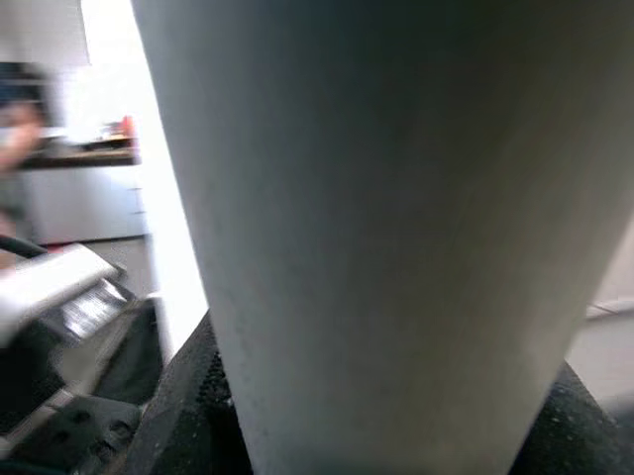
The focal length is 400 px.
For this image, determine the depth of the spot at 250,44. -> 0.040 m.
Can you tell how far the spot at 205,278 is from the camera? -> 0.061 m.
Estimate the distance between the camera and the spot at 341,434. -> 0.062 m.
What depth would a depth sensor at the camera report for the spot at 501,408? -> 0.061 m.
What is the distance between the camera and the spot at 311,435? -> 0.064 m.
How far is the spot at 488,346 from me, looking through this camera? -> 0.052 m.
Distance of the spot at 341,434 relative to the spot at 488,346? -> 0.027 m.
